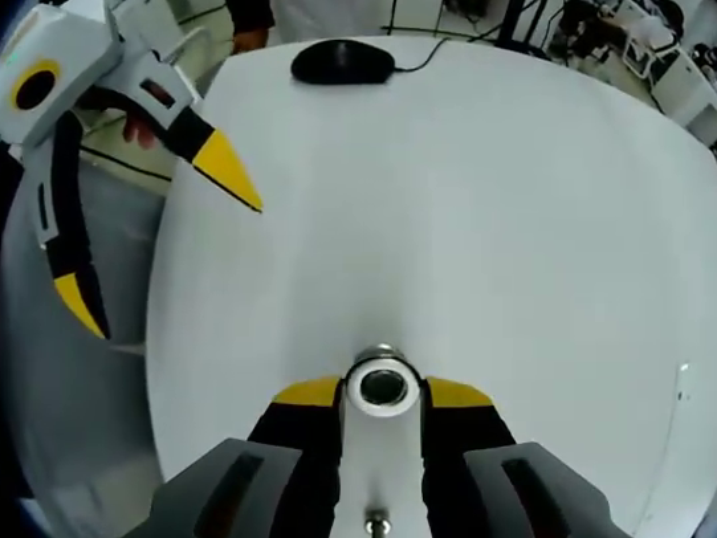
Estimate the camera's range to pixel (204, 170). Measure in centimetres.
11.6 centimetres.
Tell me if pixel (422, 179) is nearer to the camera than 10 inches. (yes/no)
Yes.
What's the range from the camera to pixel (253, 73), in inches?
10.6 inches.
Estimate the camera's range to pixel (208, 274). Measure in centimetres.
21.0 centimetres.
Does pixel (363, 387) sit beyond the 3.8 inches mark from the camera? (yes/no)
Yes.
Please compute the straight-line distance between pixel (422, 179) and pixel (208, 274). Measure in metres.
0.193 metres.
